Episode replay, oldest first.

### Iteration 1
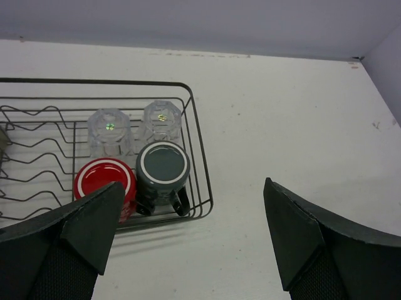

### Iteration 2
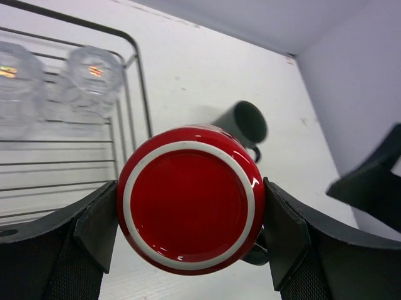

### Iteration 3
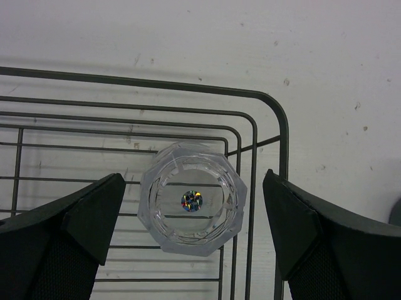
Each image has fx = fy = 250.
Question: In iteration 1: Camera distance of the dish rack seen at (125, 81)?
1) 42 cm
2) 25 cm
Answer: 1) 42 cm

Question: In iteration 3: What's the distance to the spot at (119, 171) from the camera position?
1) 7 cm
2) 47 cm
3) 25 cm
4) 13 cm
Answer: 3) 25 cm


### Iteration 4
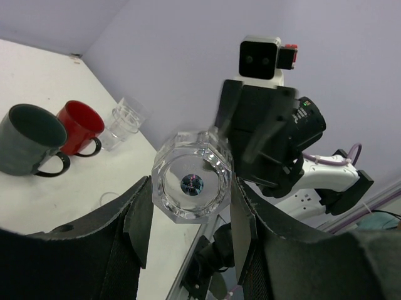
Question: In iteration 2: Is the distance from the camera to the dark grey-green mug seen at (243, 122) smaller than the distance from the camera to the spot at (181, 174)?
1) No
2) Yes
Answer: 1) No

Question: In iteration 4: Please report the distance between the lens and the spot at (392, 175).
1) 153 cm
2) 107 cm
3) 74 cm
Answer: 3) 74 cm

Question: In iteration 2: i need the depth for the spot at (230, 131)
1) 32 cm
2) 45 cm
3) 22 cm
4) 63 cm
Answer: 2) 45 cm

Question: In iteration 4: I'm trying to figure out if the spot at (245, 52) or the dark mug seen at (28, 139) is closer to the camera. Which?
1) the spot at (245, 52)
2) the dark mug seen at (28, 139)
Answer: 1) the spot at (245, 52)

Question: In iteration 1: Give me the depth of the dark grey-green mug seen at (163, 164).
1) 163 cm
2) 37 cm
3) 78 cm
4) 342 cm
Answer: 2) 37 cm

